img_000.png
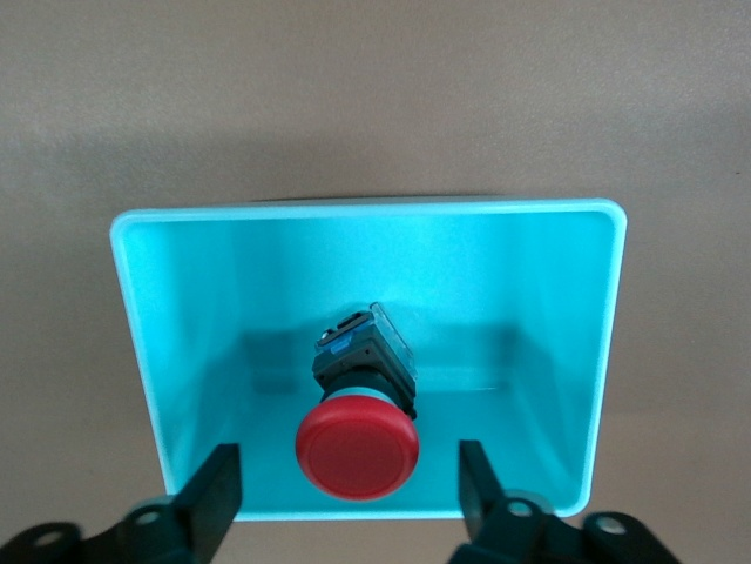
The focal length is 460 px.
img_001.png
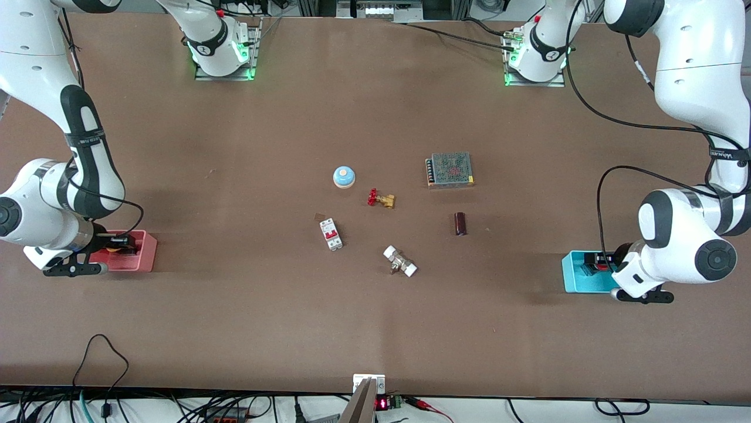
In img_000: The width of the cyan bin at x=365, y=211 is 0.143 m.
